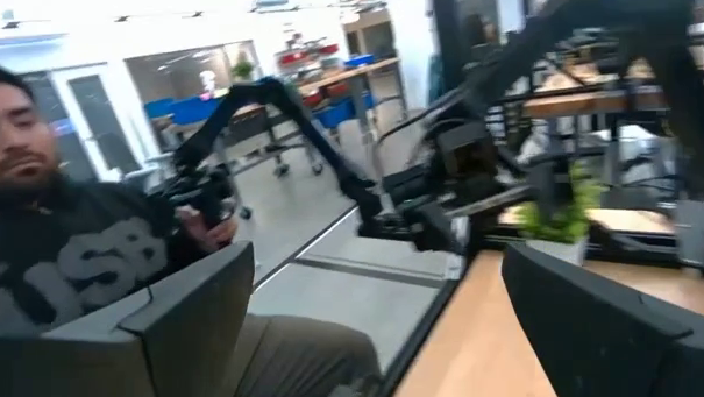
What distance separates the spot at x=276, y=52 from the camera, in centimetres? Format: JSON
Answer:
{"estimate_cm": 480}
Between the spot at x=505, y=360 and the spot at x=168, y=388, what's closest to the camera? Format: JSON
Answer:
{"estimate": "spot at x=168, y=388"}
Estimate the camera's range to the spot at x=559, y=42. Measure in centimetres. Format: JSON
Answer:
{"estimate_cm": 43}
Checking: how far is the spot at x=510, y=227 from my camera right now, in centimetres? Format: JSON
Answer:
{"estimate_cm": 72}
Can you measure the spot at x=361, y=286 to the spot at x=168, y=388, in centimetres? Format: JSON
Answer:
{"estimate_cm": 205}
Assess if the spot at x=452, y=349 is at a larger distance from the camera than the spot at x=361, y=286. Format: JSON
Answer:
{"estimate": false}
